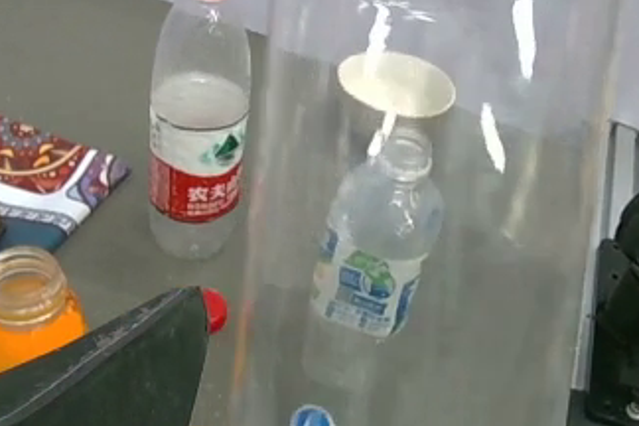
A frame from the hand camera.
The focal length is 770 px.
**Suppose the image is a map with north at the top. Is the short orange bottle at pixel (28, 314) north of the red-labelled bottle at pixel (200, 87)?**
no

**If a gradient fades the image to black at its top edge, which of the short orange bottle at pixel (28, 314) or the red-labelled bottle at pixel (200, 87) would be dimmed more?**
the red-labelled bottle

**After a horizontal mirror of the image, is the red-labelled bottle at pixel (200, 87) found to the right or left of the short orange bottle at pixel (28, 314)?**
left

